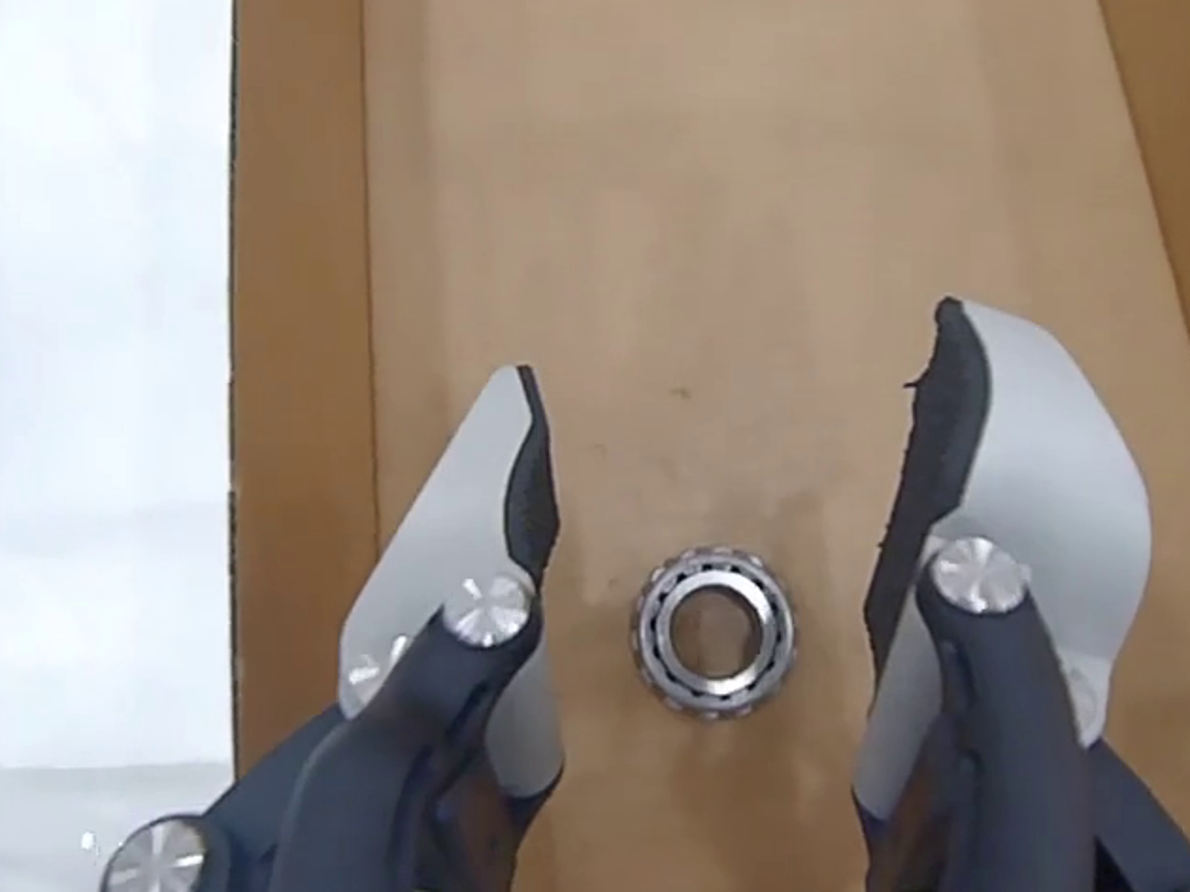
The metal bearing: how wide? 0.035m, roughly.
Guess how far the metal bearing is from the lens. Roughly 0.198m.
